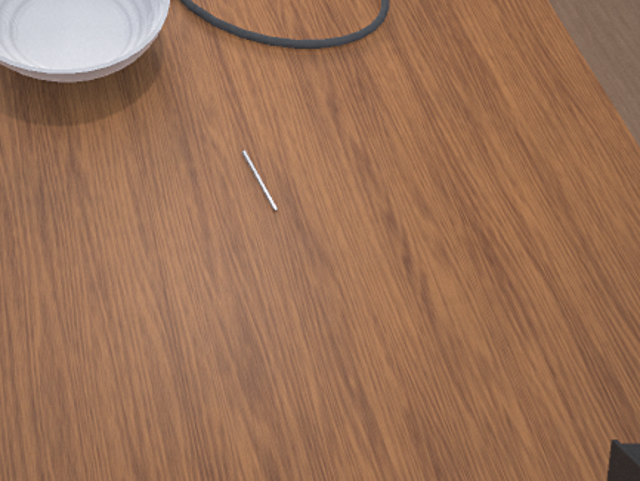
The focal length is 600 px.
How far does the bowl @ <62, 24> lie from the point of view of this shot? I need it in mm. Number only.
387
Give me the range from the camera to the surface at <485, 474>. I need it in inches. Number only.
13
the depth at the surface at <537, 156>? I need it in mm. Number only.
428
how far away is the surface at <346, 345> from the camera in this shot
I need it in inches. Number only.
13
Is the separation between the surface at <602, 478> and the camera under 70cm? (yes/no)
yes
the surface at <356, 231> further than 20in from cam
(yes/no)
no
